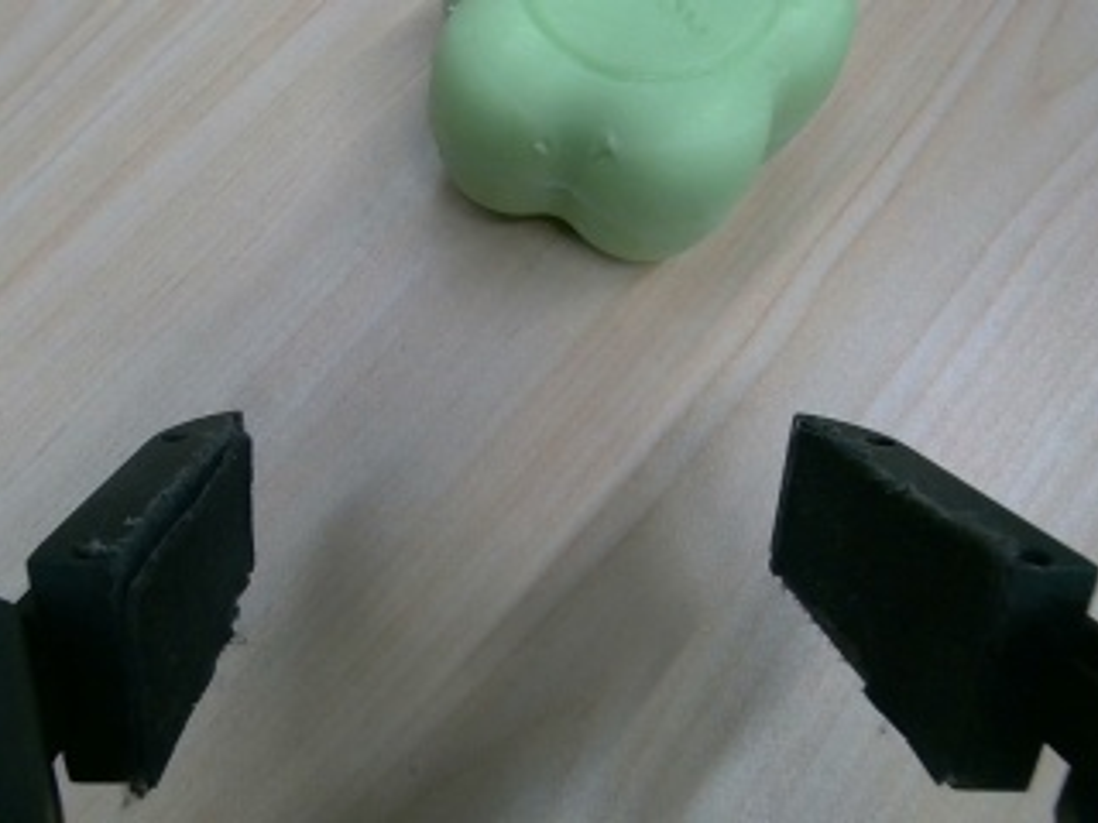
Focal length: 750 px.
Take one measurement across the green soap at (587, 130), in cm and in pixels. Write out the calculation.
Actual size ≈ 5.6 cm
Endpoints: (434, 130), (794, 130)
Apparent size = 794 - 434 = 360 px
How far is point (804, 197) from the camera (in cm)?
13.7
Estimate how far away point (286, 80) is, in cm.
14.4
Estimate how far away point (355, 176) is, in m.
0.139
